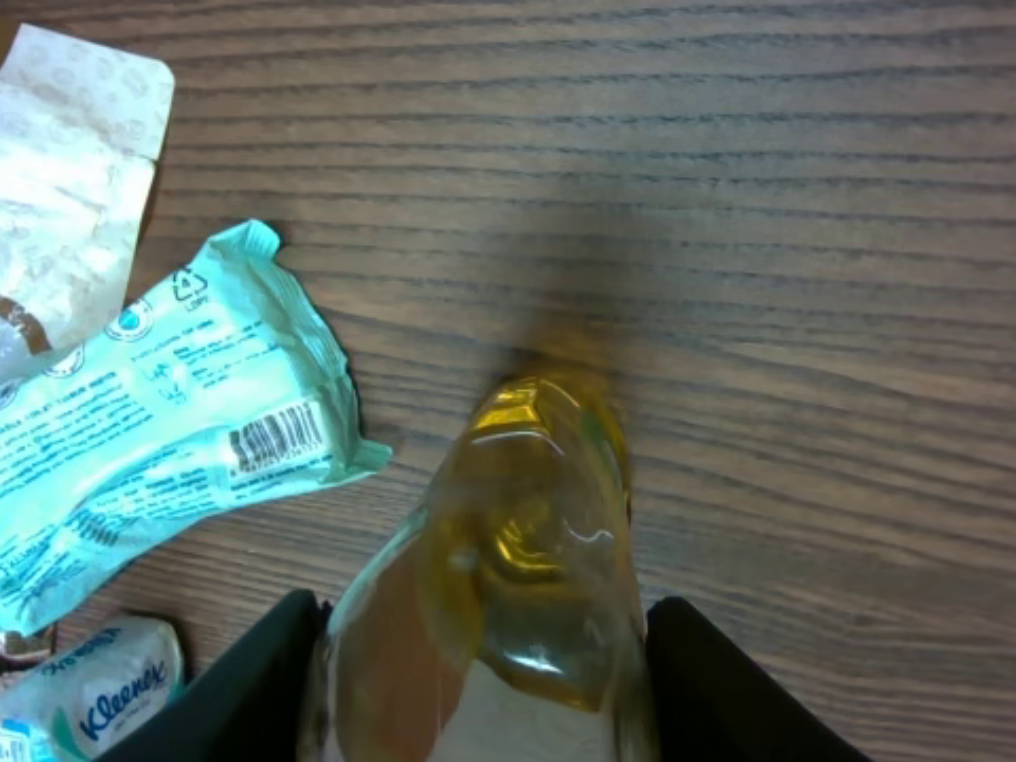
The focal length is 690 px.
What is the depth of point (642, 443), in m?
0.20
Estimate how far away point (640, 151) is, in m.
0.18
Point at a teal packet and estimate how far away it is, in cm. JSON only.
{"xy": [180, 422], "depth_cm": 18.4}
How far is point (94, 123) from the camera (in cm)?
19.1
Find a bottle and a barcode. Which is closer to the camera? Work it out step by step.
Bottle: at (477, 665), depth ≈ 8.1 cm
Barcode: at (280, 437), depth ≈ 18.6 cm
Compare the depths: 8.1 < 18.6
Closer to the camera: bottle
